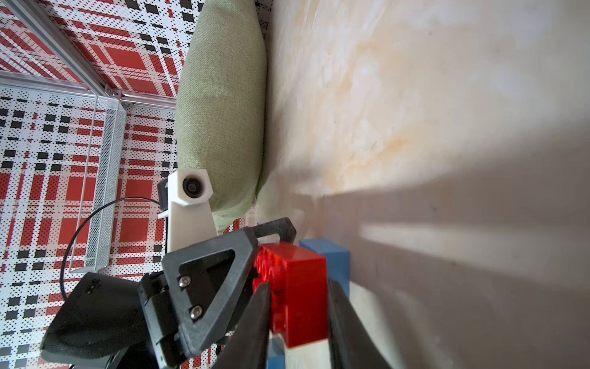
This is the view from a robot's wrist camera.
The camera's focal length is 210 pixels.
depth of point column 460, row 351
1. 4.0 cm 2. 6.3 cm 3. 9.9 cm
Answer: 2.
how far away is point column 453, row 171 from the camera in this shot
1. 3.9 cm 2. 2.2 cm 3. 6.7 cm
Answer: 3.
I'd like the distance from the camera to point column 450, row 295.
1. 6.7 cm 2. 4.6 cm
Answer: 1.
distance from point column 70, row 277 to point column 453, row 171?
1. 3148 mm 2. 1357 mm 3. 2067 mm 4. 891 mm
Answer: 4.
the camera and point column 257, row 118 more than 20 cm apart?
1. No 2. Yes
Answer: 2.
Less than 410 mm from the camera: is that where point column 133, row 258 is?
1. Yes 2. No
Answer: 2.
